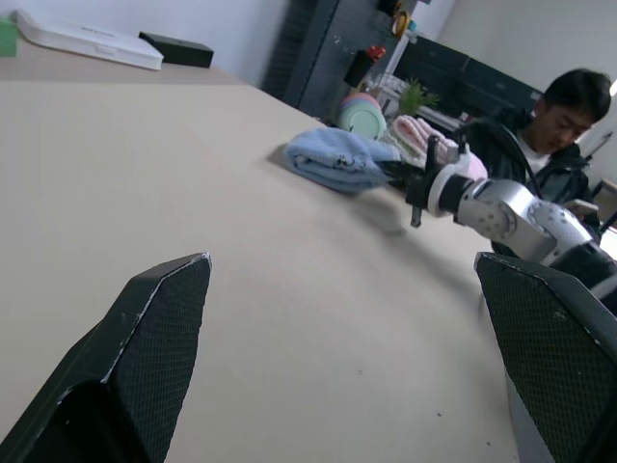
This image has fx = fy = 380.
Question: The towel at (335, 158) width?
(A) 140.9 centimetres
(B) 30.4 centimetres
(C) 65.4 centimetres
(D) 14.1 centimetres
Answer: (D)

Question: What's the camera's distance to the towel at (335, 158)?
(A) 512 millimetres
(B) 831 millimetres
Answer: (A)

